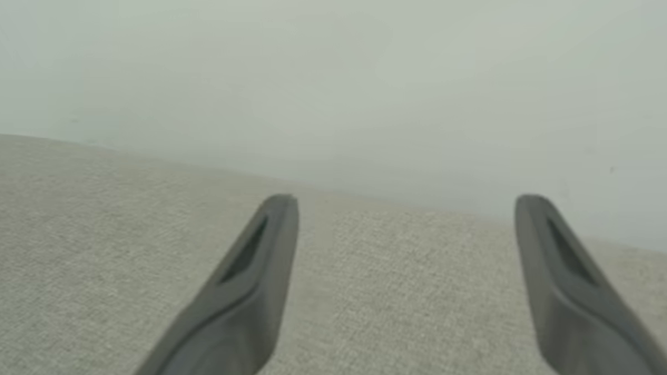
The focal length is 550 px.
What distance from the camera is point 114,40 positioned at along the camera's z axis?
687 millimetres

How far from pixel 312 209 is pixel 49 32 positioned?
0.566m

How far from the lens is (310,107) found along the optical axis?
0.583 m

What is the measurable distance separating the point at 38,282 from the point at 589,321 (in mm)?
284

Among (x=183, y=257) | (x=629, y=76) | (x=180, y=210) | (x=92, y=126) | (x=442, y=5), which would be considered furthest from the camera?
(x=92, y=126)

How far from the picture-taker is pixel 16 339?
24.9 cm

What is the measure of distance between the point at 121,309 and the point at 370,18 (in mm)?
349

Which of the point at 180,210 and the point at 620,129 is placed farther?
the point at 620,129

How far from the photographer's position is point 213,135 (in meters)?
0.673

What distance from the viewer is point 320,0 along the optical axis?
1.714ft

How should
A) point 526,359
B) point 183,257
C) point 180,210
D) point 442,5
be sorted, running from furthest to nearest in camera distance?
point 442,5 > point 180,210 > point 183,257 > point 526,359

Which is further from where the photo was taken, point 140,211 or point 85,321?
point 140,211

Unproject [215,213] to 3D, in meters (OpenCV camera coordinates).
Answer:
(-0.073, 0.016, 0.353)

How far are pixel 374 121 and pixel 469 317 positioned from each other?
1.114 ft

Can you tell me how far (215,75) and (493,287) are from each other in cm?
46.4

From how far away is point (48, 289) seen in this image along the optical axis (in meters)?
0.281

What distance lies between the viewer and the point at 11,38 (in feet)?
2.578

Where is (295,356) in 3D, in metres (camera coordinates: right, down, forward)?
(-0.015, 0.068, 0.222)

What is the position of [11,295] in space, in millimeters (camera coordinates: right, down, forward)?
(-155, 52, 281)

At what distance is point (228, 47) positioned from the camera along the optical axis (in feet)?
1.978

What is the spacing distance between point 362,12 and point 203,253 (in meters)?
0.299

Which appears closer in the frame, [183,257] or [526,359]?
[526,359]

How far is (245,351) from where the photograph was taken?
0.083 metres
